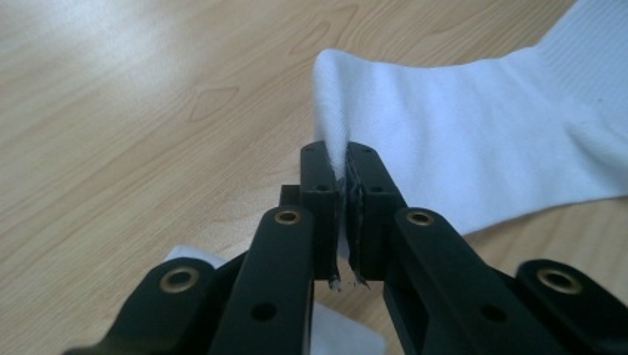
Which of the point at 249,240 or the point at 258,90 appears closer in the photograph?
the point at 249,240

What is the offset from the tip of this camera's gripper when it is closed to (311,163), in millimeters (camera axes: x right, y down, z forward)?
(-11, -6, -11)

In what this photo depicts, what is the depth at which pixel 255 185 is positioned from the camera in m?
0.149

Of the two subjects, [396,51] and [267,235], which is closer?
[267,235]

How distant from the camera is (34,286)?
12.5cm

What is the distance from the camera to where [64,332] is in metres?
0.119

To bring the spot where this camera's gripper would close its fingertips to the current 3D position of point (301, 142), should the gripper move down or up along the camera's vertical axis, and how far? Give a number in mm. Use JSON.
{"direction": "up", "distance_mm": 19}

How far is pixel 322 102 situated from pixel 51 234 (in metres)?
0.127

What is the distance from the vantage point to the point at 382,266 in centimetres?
8.7

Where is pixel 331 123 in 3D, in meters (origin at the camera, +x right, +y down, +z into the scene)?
(0.007, -0.021, 0.126)

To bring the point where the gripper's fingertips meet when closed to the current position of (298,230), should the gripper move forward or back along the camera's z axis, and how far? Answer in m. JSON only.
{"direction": "back", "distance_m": 0.038}

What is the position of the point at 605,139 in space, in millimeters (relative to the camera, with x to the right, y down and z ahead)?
(147, -19, 161)

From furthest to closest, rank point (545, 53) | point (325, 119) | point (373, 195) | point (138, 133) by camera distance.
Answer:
point (545, 53) > point (138, 133) > point (325, 119) > point (373, 195)

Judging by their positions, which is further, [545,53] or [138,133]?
[545,53]

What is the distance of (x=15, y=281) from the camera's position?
0.413 ft

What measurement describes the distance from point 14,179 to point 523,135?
0.246m

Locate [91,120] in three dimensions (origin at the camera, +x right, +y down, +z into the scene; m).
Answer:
(-0.112, -0.029, 0.160)

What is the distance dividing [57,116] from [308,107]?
127mm

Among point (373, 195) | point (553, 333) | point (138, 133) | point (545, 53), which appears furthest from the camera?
point (545, 53)

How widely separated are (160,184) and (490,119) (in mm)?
167

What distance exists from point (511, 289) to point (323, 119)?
8.8 cm

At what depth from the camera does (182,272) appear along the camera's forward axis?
2.51 inches

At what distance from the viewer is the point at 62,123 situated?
0.159 metres

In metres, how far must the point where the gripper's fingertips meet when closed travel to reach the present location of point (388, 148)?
0.046

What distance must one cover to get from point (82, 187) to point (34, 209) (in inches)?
0.79

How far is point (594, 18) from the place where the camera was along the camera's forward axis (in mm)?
183

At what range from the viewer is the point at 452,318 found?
5.1 cm
